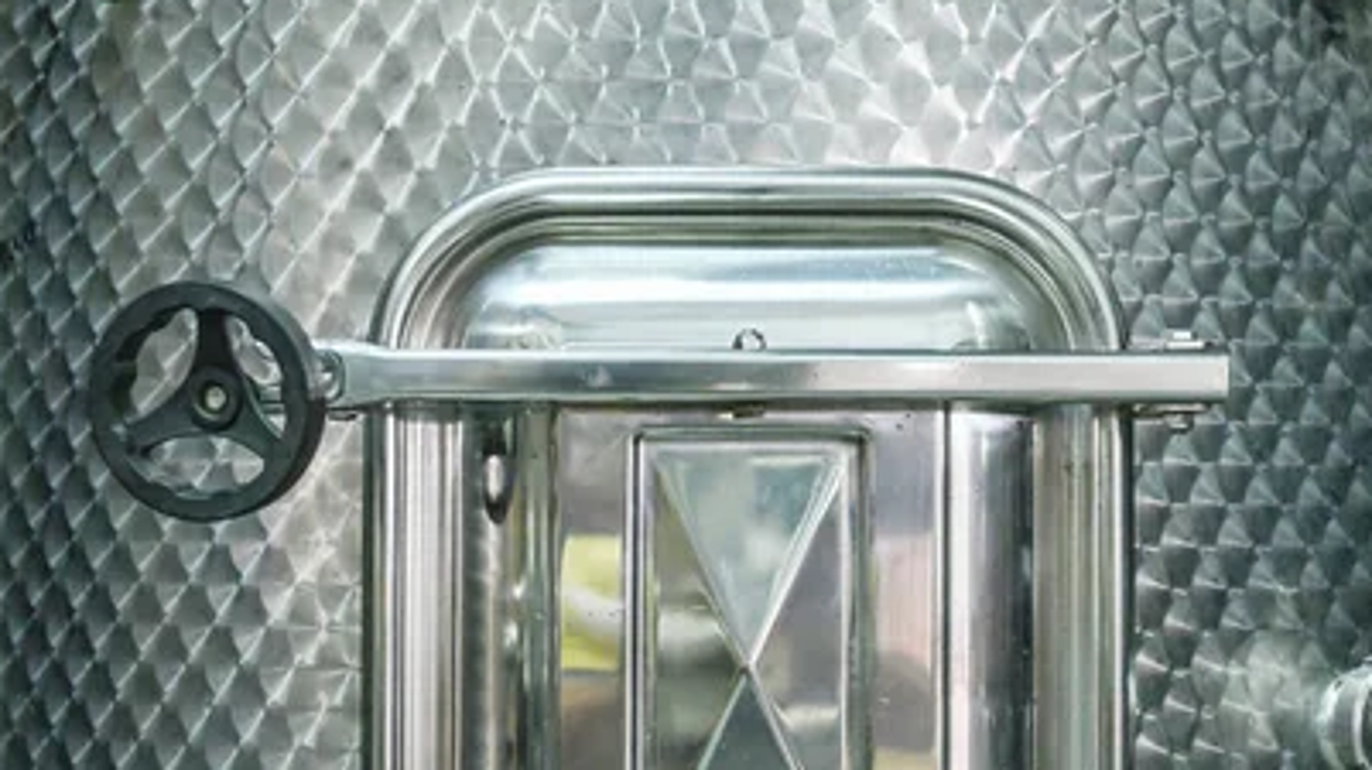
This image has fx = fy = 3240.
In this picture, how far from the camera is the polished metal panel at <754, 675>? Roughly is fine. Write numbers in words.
One hundred sixty-three centimetres
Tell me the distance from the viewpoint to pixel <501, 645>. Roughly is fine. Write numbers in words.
One hundred sixty-five centimetres
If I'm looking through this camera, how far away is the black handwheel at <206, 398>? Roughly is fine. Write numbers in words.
One hundred fifty-five centimetres
